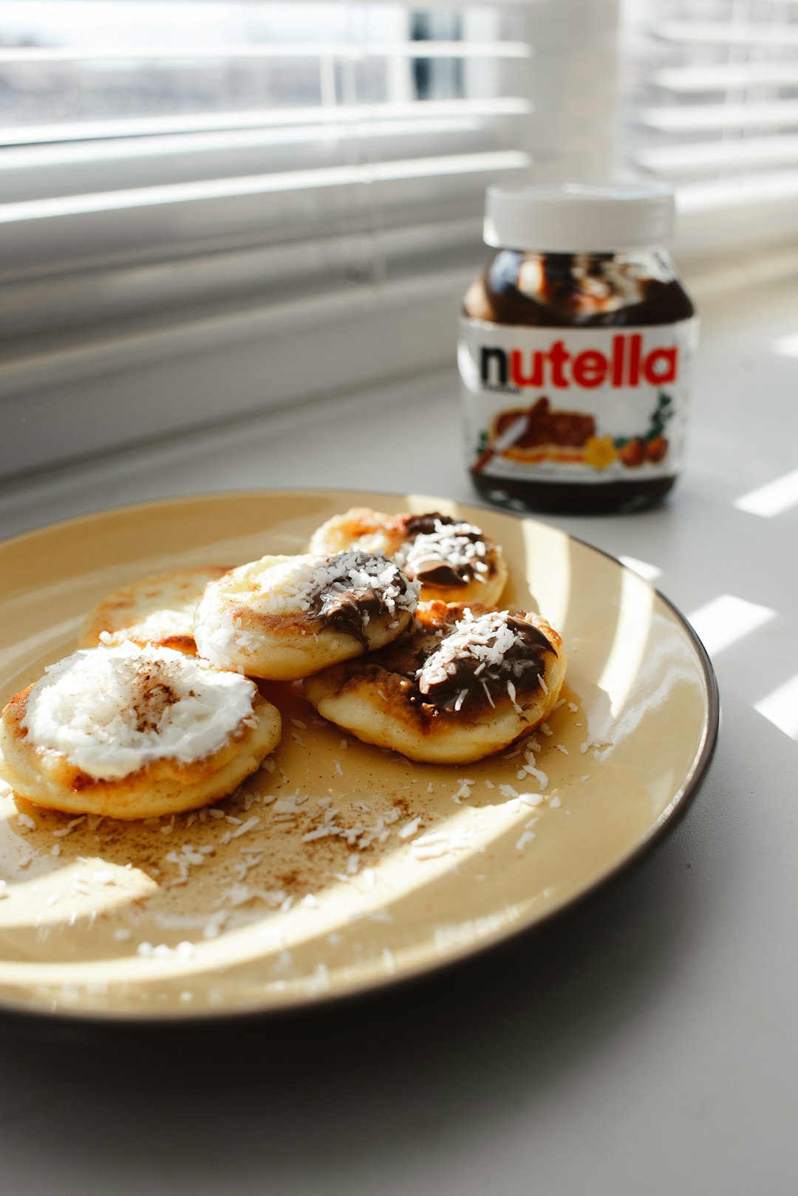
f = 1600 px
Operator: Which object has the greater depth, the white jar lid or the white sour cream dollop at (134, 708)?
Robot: the white jar lid
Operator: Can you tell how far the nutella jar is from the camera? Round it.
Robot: 21 in
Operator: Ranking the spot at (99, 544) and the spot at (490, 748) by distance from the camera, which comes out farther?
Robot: the spot at (99, 544)
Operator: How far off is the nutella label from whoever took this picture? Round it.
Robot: 21 in
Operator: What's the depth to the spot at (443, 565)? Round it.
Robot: 19 in
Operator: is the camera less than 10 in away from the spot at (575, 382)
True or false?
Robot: false
